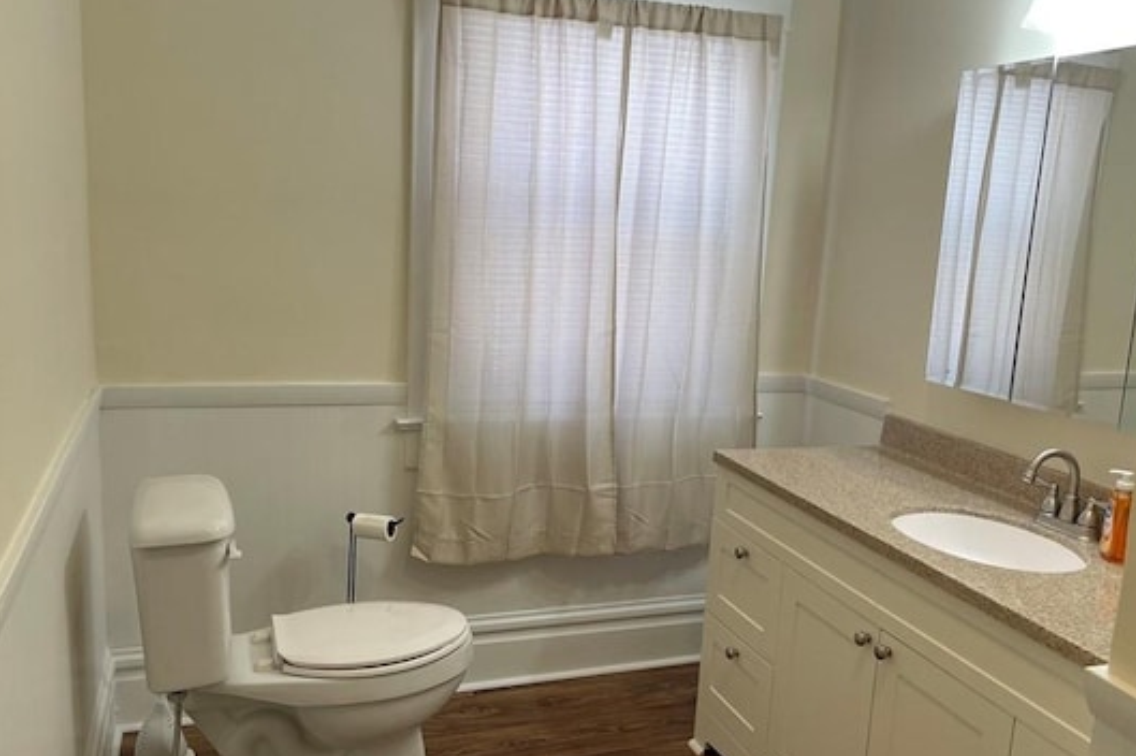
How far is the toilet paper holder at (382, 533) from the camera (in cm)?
258.8
